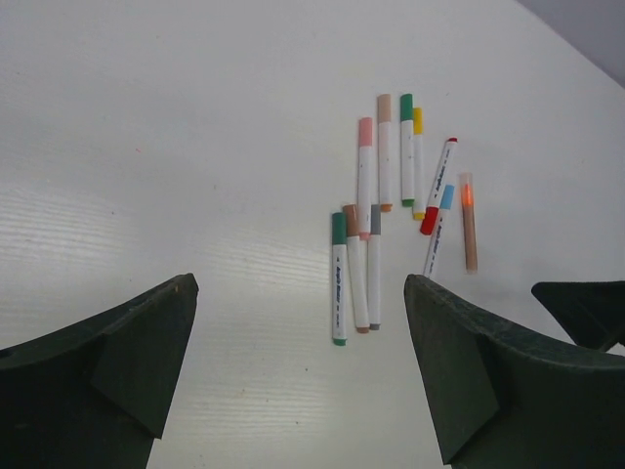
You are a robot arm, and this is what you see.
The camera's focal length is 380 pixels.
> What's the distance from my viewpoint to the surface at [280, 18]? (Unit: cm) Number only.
34.5
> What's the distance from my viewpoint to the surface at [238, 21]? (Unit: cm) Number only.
32.5
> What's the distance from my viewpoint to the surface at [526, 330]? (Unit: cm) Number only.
9.0
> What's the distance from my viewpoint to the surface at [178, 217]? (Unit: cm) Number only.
28.8
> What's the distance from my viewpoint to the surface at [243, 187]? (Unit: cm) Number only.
31.6
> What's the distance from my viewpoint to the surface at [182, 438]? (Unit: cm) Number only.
27.7
